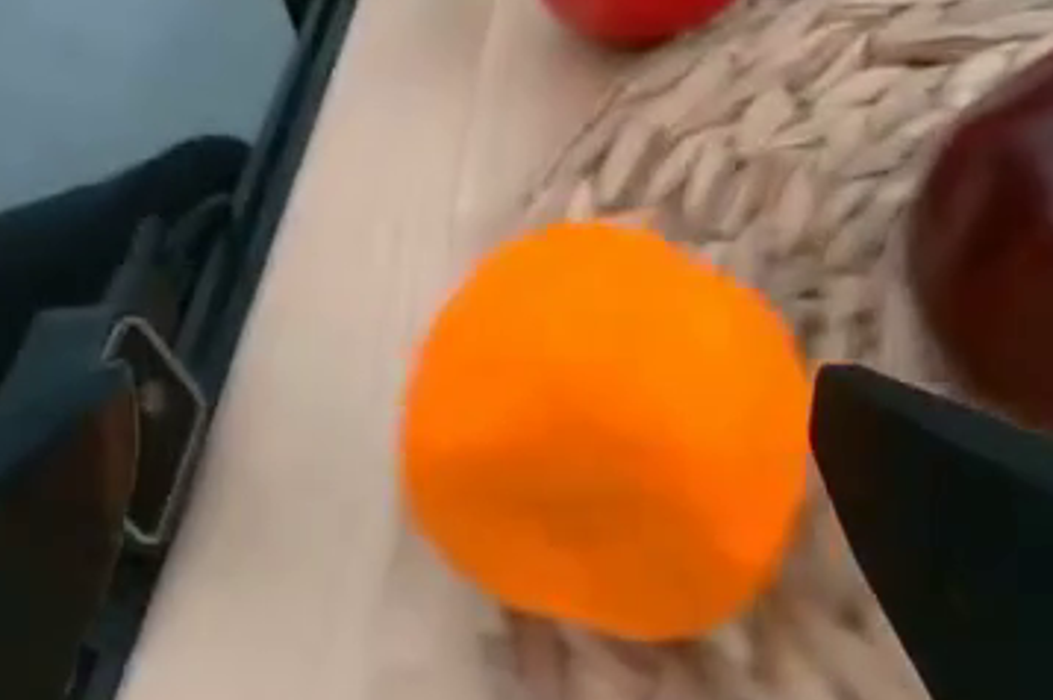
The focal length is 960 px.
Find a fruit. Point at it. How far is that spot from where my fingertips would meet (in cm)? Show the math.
Where the fingertips would meet: pixel (493, 395), depth ≈ 10.9 cm
Fruit: pixel (613, 389), depth ≈ 14.5 cm
Forward = object depth - fingertip depth = 14.5 - 10.9 = 3.6 cm
Right of the fingertips ≈ 2.2 cm
Down from the fingertips ≈ 0.5 cm
Total distance = √(forward² + right² + down²) = √(3.6² + 2.2² + 0.5²) = 4.2 cm
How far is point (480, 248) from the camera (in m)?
0.28
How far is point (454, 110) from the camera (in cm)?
32.9
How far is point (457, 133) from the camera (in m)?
0.32
